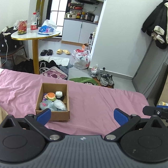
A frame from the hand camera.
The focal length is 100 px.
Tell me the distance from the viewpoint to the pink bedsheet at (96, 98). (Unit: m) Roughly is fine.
About 0.59 m.
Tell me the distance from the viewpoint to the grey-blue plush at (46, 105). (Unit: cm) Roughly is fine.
41 cm from the camera.
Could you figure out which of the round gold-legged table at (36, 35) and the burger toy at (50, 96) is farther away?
It would be the round gold-legged table.
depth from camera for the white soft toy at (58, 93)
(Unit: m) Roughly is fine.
Estimated at 0.50 m.
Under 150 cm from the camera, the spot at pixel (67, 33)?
Nope
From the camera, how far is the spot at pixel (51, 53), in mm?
The depth is 1781 mm.
